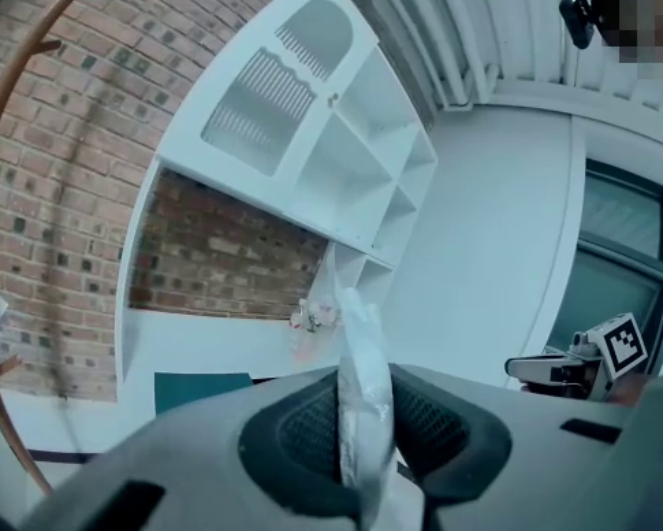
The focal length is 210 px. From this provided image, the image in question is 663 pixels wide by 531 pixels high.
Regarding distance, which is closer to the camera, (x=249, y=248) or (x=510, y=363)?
(x=510, y=363)

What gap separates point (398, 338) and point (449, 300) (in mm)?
398

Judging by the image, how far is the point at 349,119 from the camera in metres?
0.79

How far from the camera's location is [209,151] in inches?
13.78

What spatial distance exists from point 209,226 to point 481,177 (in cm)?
149.1

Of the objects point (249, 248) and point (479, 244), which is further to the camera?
point (479, 244)

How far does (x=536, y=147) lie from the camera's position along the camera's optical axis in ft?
2.70

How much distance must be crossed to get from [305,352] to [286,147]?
0.72 meters

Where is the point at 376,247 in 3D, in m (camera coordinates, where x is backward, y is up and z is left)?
(-0.955, 0.088, -0.211)

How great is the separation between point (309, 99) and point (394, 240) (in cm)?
74.7

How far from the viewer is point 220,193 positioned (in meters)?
0.67

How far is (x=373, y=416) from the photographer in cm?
8.0

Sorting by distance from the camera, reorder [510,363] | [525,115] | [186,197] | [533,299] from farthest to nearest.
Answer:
[525,115] > [533,299] > [186,197] > [510,363]

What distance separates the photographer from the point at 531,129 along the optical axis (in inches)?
33.54

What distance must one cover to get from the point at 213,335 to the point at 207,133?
0.62 m

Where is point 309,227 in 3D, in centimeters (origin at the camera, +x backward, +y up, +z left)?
(-61.8, 11.2, 6.7)

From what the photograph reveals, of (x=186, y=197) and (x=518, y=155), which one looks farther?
(x=518, y=155)

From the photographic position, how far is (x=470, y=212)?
41.94 inches

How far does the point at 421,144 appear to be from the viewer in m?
0.86

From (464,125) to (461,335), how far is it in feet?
5.01

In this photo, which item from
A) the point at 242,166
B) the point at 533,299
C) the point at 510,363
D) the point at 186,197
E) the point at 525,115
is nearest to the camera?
the point at 510,363

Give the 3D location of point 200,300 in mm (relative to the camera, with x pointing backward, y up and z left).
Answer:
(-735, -129, 497)

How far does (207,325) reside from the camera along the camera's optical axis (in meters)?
0.70
